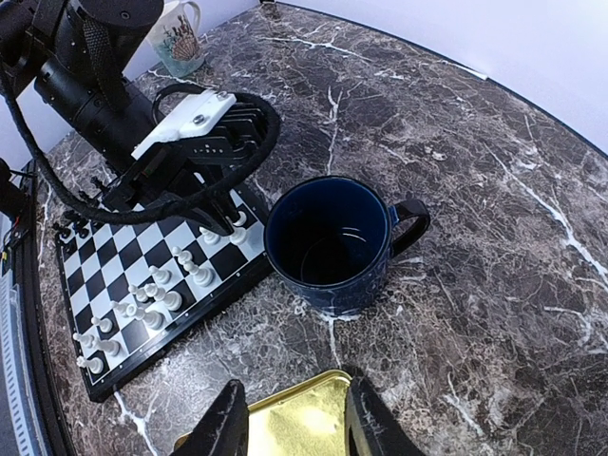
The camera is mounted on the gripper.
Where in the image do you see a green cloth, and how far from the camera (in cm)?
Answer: Not visible.
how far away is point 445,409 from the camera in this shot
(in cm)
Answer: Approx. 20.9 cm.
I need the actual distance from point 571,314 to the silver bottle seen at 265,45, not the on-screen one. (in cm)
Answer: Not in view.
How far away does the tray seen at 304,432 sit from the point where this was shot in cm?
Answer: Approx. 22.7 cm.
